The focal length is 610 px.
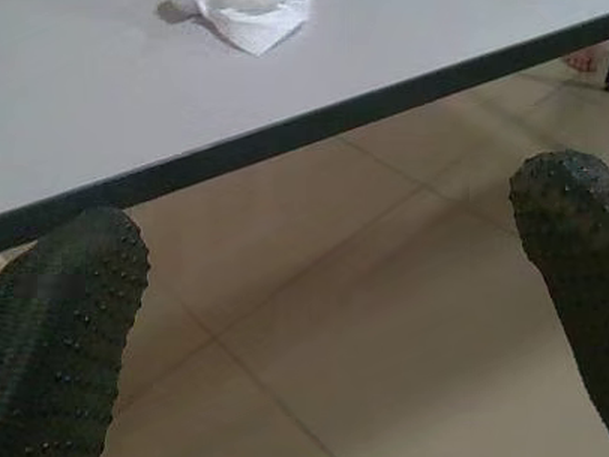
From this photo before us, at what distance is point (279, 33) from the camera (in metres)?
0.306

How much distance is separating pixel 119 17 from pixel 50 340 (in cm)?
31.3

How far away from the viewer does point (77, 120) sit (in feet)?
0.903

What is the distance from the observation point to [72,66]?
305 mm

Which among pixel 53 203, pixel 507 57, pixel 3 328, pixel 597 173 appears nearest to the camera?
pixel 3 328

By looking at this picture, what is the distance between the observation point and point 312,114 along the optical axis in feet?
0.866

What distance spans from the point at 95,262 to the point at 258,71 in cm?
22.6

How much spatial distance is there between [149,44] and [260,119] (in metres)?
0.096

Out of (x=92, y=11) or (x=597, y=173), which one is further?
(x=92, y=11)

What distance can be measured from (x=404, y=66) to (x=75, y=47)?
175 millimetres

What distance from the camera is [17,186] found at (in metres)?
0.245

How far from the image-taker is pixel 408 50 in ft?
0.974

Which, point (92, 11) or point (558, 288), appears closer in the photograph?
point (558, 288)

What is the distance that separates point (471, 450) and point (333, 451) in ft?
0.631

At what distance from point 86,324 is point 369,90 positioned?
0.217 meters

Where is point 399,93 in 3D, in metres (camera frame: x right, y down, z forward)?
(0.044, -0.062, 0.280)

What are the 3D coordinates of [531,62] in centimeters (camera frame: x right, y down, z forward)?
(11.5, -8.4, 30.7)

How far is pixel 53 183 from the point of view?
9.71 inches

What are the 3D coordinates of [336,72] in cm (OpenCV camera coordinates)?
(1.5, -7.4, 28.5)

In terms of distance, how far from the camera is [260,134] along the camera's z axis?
26.0cm

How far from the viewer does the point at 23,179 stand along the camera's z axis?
248mm

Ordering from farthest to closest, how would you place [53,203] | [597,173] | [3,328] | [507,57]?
[507,57] → [53,203] → [597,173] → [3,328]

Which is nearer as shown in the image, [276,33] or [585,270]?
[585,270]
